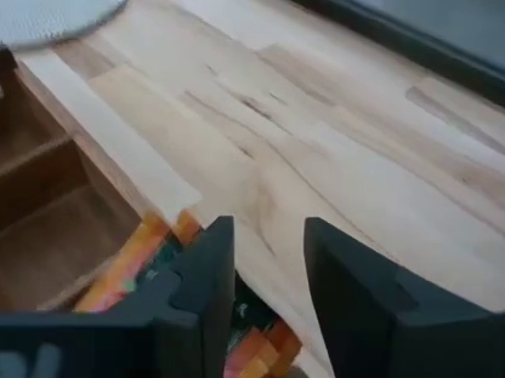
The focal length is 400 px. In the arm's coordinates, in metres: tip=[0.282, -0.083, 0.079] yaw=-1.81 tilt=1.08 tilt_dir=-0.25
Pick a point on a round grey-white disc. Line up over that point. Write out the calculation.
Round grey-white disc: at (27, 1)
Spot straight below the gripper: (247, 343)
Offset right in the picture ≈ -0.208 m
Offset up in the picture ≈ 0.307 m
Picture right, in the arm's axes = (cos(yaw), sin(yaw)) = (cos(-1.81), sin(-1.81)) = (-0.237, -0.972)
Picture up, in the arm's axes = (-sin(yaw), cos(yaw)) = (0.972, -0.237)
Move = offset right · picture right + offset up · picture up = -0.208 · (-0.237, -0.972) + 0.307 · (0.972, -0.237) = (0.348, 0.129) m
New position = tip + move = (0.282, -0.083) + (0.348, 0.129) = (0.630, 0.046) m
Length of the move = √(0.348² + 0.129²) = 0.371 m
Lined up already (within 0.02 m)? 0.371 ≥ 0.02, so no
